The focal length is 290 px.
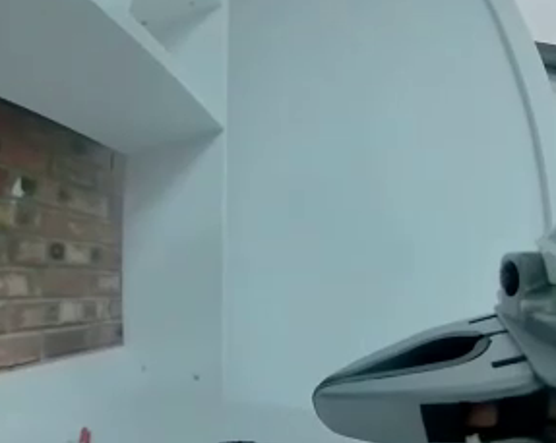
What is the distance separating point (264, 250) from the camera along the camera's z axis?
0.506 m

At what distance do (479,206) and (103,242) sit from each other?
28.84 inches

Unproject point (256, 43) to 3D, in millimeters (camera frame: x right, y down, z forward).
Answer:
(-34, -372, 597)

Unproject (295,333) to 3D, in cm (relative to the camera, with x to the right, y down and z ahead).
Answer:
(3.3, 18.5, 46.7)

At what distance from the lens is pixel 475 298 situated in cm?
42.2

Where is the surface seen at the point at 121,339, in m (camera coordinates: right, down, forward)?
(-0.373, 0.271, 0.593)

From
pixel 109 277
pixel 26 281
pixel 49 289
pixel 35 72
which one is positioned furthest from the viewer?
pixel 109 277

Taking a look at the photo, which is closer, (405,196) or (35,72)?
(35,72)

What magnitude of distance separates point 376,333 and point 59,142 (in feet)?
2.263

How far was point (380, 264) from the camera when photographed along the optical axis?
1.521ft

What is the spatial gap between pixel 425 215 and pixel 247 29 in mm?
514

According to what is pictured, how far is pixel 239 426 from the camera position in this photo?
0.360 metres

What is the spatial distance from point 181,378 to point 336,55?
2.254 feet

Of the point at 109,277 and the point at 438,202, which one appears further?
the point at 109,277

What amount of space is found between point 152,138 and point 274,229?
304mm

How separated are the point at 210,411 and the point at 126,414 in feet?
0.454

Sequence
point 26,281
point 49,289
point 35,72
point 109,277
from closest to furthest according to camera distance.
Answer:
1. point 35,72
2. point 26,281
3. point 49,289
4. point 109,277

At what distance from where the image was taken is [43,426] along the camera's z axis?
0.262 meters

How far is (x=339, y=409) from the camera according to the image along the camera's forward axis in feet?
0.404

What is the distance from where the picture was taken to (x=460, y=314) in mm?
421

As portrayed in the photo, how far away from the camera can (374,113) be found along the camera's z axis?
51.7 centimetres

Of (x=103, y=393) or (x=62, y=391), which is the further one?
(x=103, y=393)

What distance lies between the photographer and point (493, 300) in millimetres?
416
